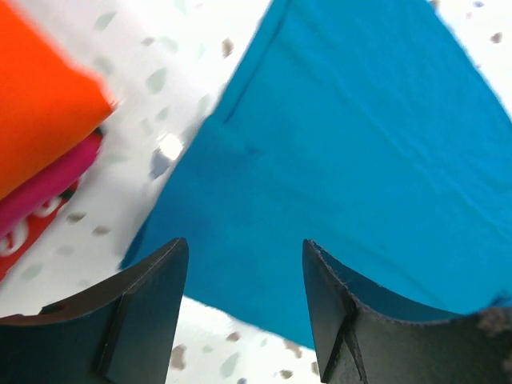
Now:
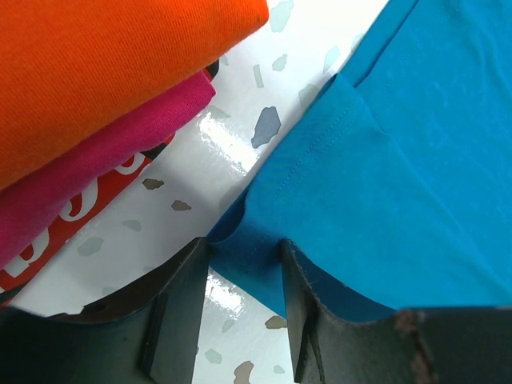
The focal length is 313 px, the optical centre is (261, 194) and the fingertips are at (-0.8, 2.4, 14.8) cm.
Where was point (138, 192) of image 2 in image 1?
[64, 224]
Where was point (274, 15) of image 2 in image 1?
[152, 82]
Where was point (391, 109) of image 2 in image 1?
[258, 134]
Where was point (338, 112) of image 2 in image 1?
[214, 144]
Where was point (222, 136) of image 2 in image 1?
[125, 174]
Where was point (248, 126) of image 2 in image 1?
[145, 164]
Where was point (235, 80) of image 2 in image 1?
[129, 132]
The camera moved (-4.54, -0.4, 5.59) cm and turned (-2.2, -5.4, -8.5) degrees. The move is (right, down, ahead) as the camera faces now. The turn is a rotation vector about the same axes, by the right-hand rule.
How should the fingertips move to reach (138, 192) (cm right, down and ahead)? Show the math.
In image 1: (64, 224)
Lens distortion: small, but the shift is too small to rely on once the turn is undone
Depth by eye ~ 13.9 cm
Right of the camera = (x - centre x) * depth / focal length = (138 - 261) * 13.9 / 313 = -5.5 cm
Down from the camera = (y - centre y) * depth / focal length = (192 - 194) * 13.9 / 313 = -0.1 cm
Offset = (right, down, depth) - fingertips = (-5.5, -0.1, 13.9) - (-0.8, 2.4, 14.8) = (-4.7, -2.5, -0.9) cm
Is that point where the fingertips would close? no
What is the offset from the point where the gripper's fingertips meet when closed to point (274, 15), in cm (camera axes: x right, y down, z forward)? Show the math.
In image 1: (152, 82)
Lens distortion: small
With the camera's turn undone = (152, 82) rotated by (2.2, 5.4, 8.5) degrees = (201, 59)
Disparity in x = 201 - 274 = -73 px
Pixels from centre = 201 - 261 = -60 px
Depth = (focal length * move right - pixels from centre * move ahead) / disparity = (313 * (-4.54) - (-60) * 5.59) / (-73) = (-1421.02 - (-335.4)) / (-73) = -1085.62 / (-73) = 14.9 cm
Right of the camera ~ 0.7 cm
Down from the camera ~ -8.7 cm
Offset = (right, down, depth) - fingertips = (0.7, -8.7, 14.9) - (-0.8, 2.4, 14.8) = (1.5, -11.1, 0.1) cm
Is that point where the fingertips would close? no
